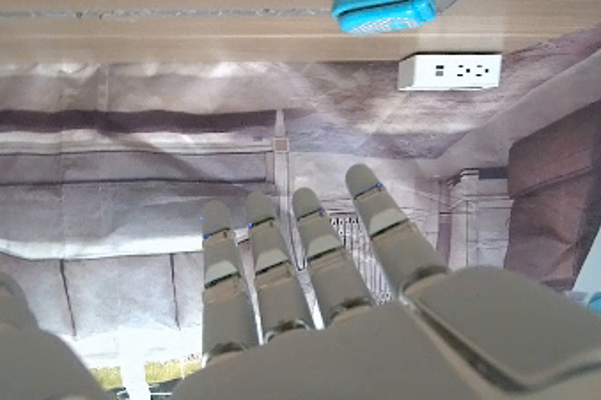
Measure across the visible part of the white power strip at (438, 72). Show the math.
Real span: about 15.3 cm
Edge pixels: (399, 72), (500, 72)
Apparent span = 500 - 399 = 101 px
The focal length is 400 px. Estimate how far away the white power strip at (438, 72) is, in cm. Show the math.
Distance = focal length * real span / apparent span = 400 * 15.3 / 101 = 60.6 cm
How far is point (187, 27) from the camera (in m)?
0.470
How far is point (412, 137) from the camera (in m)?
0.707
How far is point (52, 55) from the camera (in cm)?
60.9
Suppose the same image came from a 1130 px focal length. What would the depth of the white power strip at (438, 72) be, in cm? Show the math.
Distance = focal length * real span / apparent span = 1130 * 15.3 / 101 = 171.2 cm
